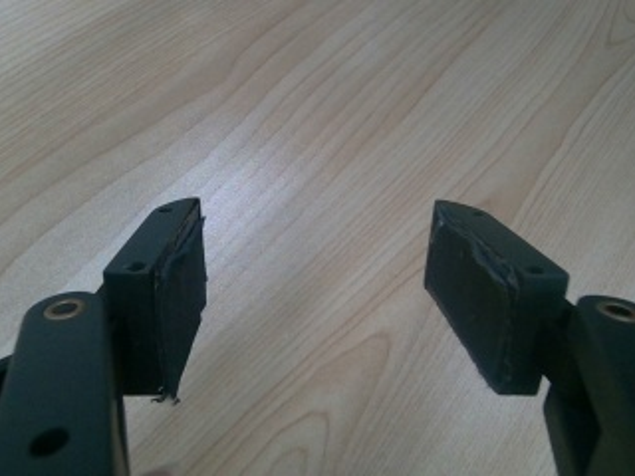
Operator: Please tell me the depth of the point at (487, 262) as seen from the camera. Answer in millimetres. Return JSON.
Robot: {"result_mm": 85}
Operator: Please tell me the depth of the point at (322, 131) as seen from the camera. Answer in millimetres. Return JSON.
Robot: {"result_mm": 190}
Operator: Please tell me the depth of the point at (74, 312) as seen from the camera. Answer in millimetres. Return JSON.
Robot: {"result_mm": 72}
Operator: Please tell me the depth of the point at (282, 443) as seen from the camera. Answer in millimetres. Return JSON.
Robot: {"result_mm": 144}
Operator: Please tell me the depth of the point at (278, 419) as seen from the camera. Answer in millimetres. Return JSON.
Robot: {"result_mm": 146}
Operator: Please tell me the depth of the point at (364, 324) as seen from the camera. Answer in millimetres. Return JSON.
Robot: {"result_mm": 164}
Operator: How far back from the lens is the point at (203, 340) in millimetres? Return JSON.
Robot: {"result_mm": 150}
